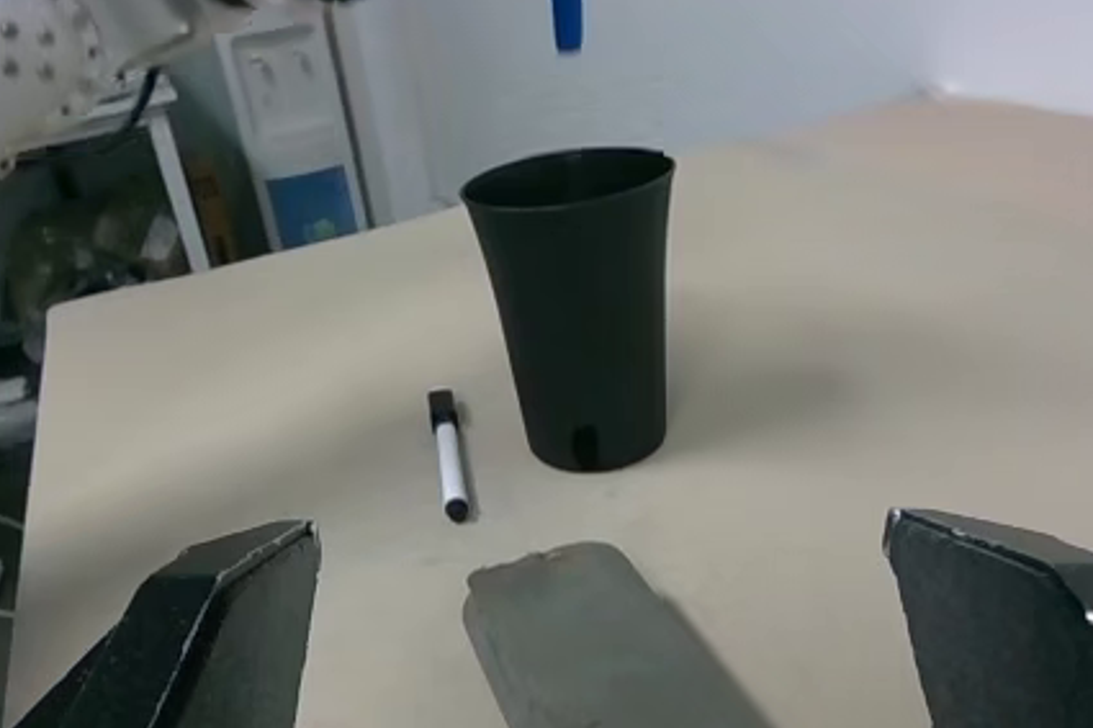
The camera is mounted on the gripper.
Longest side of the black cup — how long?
Roughly 5.1 inches
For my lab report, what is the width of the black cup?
Roughly 2.5 inches
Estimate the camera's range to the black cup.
Roughly 15.2 inches
